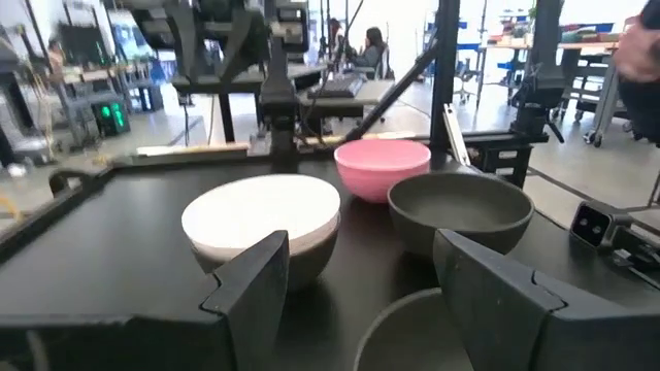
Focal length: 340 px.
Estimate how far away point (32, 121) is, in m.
3.590
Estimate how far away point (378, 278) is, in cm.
36.5
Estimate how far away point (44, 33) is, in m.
3.389
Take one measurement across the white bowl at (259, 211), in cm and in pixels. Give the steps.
Actual size ≈ 14.2 cm
Edge pixels: (184, 231), (339, 206)
Size in the image = sqrt((339 - 184)^2 + (231 - 206)^2) = 157 px
